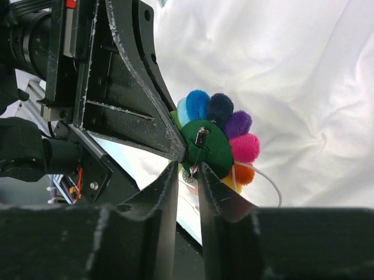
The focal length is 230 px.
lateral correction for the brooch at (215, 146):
right
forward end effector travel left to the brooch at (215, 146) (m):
0.006
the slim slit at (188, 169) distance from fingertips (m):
0.007
